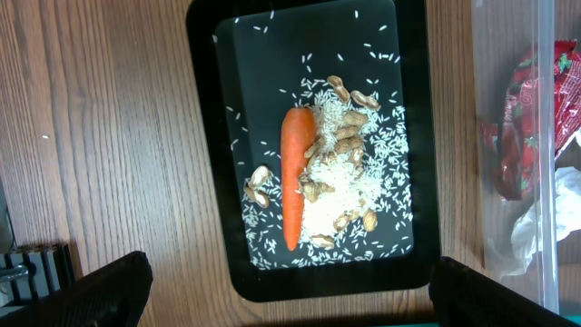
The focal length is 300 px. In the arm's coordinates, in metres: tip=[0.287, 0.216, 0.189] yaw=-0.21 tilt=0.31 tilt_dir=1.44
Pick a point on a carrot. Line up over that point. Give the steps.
Carrot: at (294, 177)
Where the gripper would land: (295, 175)
Offset right in the image ≈ -0.002 m
Offset up in the image ≈ -0.002 m
Image right, in the arm's axes = (cos(yaw), sin(yaw)) = (cos(-0.21), sin(-0.21)) = (0.978, -0.208)
Image up, in the arm's axes = (-sin(yaw), cos(yaw)) = (0.208, 0.978)
Move = offset right × image right + offset up × image up = -0.002 × (0.978, -0.208) + (-0.002) × (0.208, 0.978) = (-0.002, -0.002) m
Goal = tip + move = (0.287, 0.216) + (-0.002, -0.002) = (0.285, 0.214) m
Length of the move = √((-0.002)² + (-0.002)²) = 0.003 m
Lined up to begin with (within 0.02 m)? 0.003 < 0.02, so yes
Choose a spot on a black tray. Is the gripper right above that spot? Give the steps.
Black tray: at (218, 136)
Where the gripper would land: (295, 175)
Offset right in the image ≈ -0.074 m
Offset up in the image ≈ 0.032 m
Image right, in the arm's axes = (cos(yaw), sin(yaw)) = (cos(-0.21), sin(-0.21)) = (0.978, -0.208)
Image up, in the arm's axes = (-sin(yaw), cos(yaw)) = (0.208, 0.978)
Move = offset right × image right + offset up × image up = -0.074 × (0.978, -0.208) + 0.032 × (0.208, 0.978) = (-0.066, 0.047) m
Goal = tip + move = (0.287, 0.216) + (-0.066, 0.047) = (0.221, 0.263) m
Length of the move = √((-0.066)² + 0.047²) = 0.081 m
Lined up (within 0.02 m)? 0.081 ≥ 0.02, so no
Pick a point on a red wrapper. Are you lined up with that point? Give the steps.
Red wrapper: at (526, 123)
Where the gripper would land: (295, 175)
Offset right in the image ≈ 0.179 m
Offset up in the image ≈ 0.047 m
Image right, in the arm's axes = (cos(yaw), sin(yaw)) = (cos(-0.21), sin(-0.21)) = (0.978, -0.208)
Image up, in the arm's axes = (-sin(yaw), cos(yaw)) = (0.208, 0.978)
Move = offset right × image right + offset up × image up = 0.179 × (0.978, -0.208) + 0.047 × (0.208, 0.978) = (0.185, 0.009) m
Goal = tip + move = (0.287, 0.216) + (0.185, 0.009) = (0.472, 0.225) m
Length of the move = √(0.185² + 0.009²) = 0.185 m
Lined up (within 0.02 m)? 0.185 ≥ 0.02, so no
